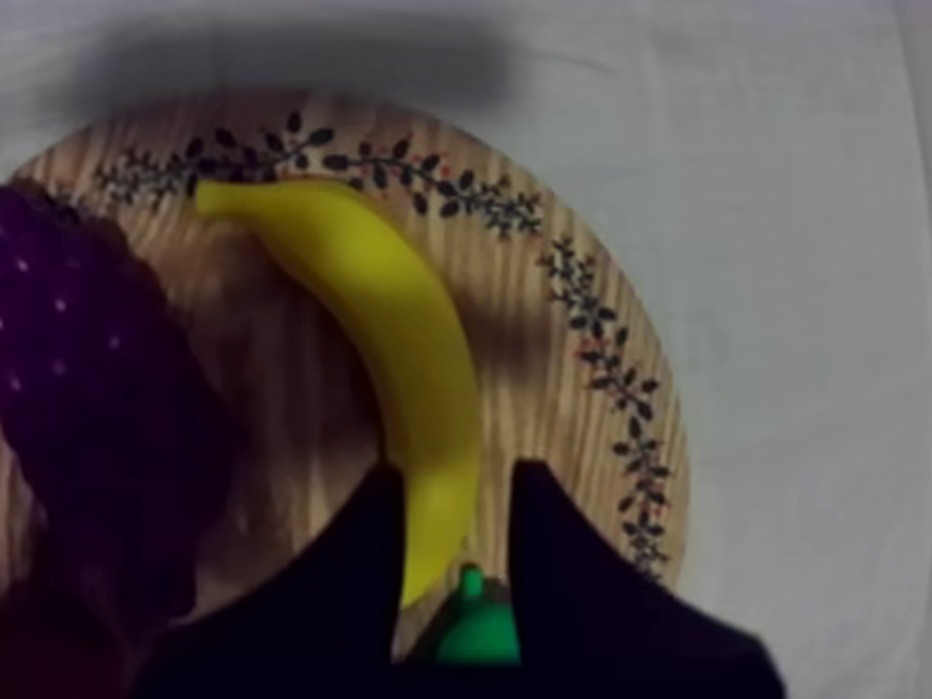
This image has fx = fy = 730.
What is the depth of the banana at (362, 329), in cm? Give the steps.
True span ~ 12.0 cm
Edges: (287, 182), (467, 533)
Apparent span = sqrt((467 - 287)**2 + (533 - 182)**2) = 394 px
Depth = focal length * true span / apparent span = 730 * 12.0 / 394 = 22.2 cm
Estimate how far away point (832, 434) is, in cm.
32.7
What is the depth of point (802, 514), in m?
0.323
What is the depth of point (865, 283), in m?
0.329
